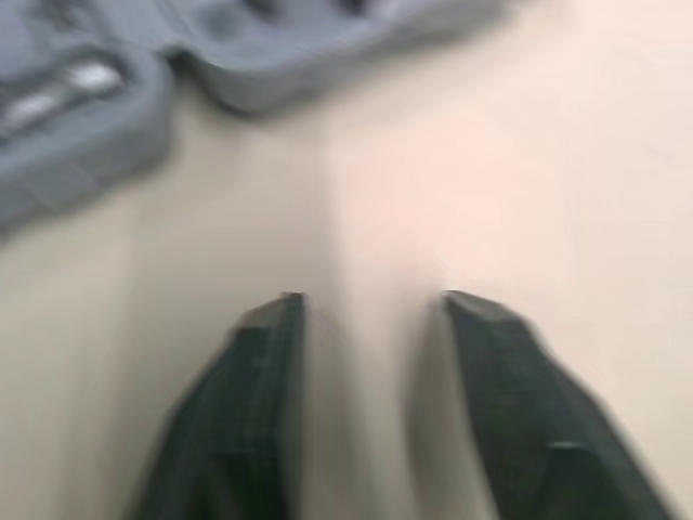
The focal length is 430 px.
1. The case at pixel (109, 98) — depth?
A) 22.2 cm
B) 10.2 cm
B)
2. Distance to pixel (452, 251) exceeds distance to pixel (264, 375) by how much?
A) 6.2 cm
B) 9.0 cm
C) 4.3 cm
C)
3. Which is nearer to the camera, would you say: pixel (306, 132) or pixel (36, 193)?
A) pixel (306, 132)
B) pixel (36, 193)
B)
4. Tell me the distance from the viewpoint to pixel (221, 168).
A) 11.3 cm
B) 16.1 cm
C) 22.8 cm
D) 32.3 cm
A)
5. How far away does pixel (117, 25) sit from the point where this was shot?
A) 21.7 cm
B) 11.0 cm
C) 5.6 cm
B)
